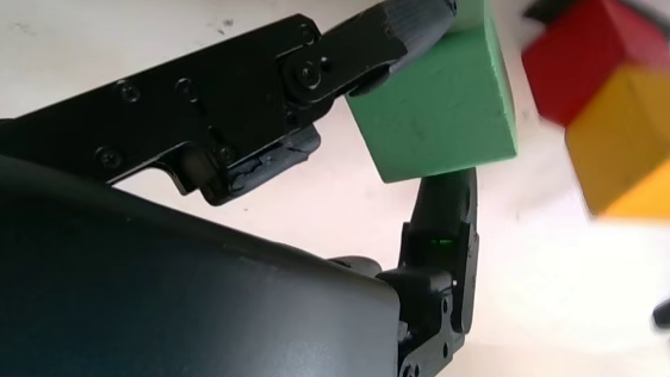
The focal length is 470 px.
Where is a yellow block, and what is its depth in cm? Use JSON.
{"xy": [651, 140], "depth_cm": 16.9}
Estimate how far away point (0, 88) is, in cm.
25.7
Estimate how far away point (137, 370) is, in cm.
5.4
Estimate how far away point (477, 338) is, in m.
0.73
